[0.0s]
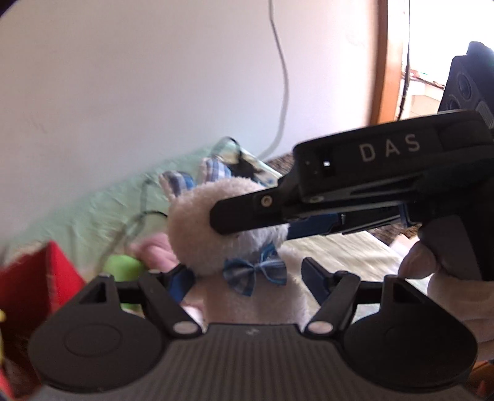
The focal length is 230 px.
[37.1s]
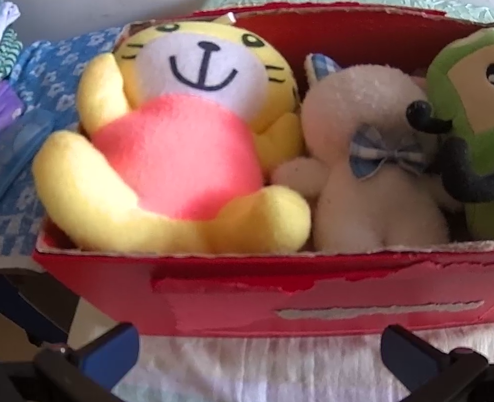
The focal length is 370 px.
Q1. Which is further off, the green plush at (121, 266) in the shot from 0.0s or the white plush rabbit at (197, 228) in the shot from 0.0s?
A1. The green plush

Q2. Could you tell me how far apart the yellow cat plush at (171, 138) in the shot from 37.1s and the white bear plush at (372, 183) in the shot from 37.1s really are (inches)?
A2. Approx. 3.8 inches

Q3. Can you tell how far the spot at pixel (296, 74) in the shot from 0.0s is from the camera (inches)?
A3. Approx. 29.0 inches

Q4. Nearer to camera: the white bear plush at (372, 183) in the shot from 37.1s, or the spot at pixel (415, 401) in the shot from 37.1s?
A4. The spot at pixel (415, 401) in the shot from 37.1s

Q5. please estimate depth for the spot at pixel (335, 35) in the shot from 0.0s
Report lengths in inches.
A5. Approx. 28.7 inches

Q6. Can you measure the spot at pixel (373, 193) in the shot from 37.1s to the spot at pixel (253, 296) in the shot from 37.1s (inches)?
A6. Approx. 2.9 inches

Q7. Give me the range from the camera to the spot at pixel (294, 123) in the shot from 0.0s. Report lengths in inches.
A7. Approx. 33.6 inches

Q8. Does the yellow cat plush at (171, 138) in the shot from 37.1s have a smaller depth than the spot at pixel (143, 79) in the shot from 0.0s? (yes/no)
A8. Yes

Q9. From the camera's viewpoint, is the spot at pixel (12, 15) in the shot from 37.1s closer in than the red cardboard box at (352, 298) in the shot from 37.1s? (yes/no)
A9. No

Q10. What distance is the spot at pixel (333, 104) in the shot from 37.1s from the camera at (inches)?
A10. Approx. 6.9 inches

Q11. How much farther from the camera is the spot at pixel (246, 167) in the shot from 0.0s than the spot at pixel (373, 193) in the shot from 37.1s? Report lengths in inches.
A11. 8.2 inches

